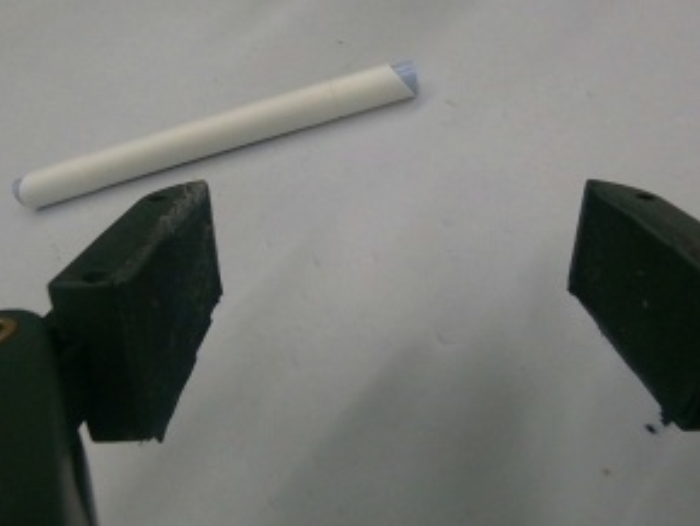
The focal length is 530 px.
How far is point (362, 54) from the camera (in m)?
0.198
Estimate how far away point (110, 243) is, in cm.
8.2
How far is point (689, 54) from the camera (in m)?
0.161
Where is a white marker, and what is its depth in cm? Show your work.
Pixel: (383, 86)
Edge pixels: (16, 193), (416, 75)
Size in pixels = √((416 − 16)² + (193 − 75)²) = 417 px
Physical size ≈ 14.3 cm
Distance from the camera = focal length × physical size ÷ size in pixels = 530 × 14.3 ÷ 417 = 18.2 cm
